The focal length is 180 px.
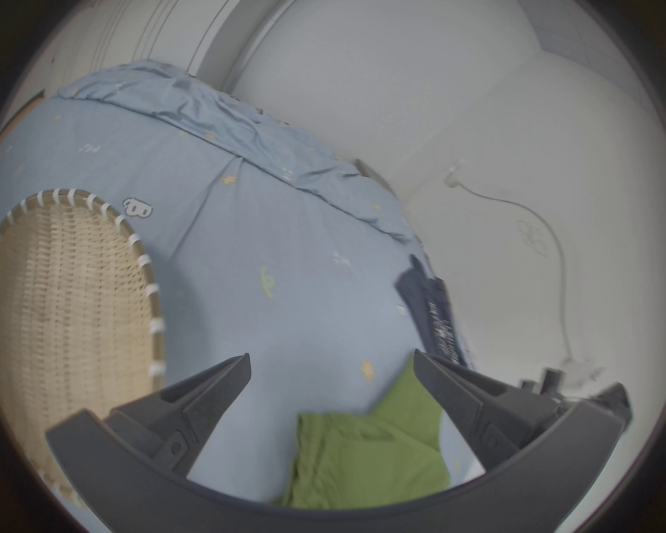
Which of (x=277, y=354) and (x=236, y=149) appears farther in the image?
(x=236, y=149)

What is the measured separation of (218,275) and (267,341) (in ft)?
0.362

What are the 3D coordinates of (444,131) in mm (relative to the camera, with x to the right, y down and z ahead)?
(944, -1142, 1145)

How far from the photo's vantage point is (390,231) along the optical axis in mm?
729

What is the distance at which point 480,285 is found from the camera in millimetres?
737

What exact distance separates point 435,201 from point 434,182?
0.561ft

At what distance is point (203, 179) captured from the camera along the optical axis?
0.908 ft

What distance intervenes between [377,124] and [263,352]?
1.654m

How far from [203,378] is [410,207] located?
142.7cm

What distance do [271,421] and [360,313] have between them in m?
0.254

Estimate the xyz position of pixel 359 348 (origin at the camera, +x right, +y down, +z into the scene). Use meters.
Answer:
(0.048, 0.148, 0.307)

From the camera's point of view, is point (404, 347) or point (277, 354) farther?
point (404, 347)

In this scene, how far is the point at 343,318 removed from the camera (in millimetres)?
326

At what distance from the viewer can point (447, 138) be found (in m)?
1.106

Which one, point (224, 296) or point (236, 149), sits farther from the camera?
point (236, 149)

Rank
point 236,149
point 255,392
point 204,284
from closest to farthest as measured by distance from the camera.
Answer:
1. point 255,392
2. point 204,284
3. point 236,149

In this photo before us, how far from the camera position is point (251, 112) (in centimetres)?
52.9

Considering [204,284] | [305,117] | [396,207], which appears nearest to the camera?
[204,284]

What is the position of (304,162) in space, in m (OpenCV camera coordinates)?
(-0.085, -0.311, 0.492)

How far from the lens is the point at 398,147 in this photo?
1.367 m

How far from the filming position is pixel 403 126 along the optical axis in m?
1.209

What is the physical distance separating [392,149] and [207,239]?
167.7 cm

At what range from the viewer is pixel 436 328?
547 millimetres
